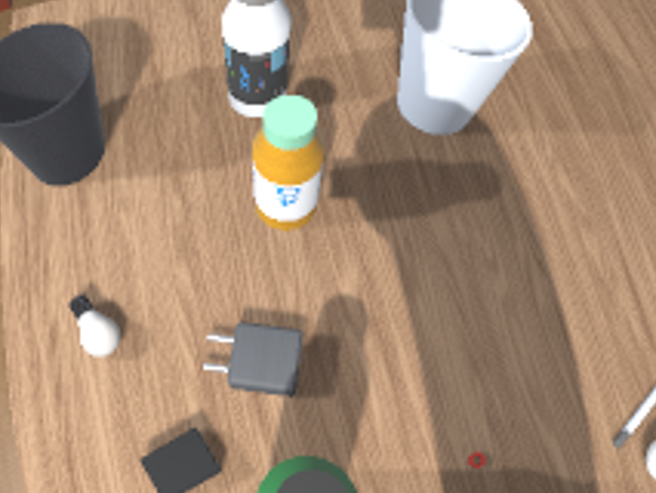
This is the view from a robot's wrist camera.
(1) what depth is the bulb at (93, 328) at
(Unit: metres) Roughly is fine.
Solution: Measured from the camera, the bulb at (93, 328) is 0.36 m away.
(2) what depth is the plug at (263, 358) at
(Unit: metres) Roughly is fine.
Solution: Measured from the camera, the plug at (263, 358) is 0.36 m away.
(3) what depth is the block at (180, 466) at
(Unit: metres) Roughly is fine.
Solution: Measured from the camera, the block at (180, 466) is 0.33 m away.
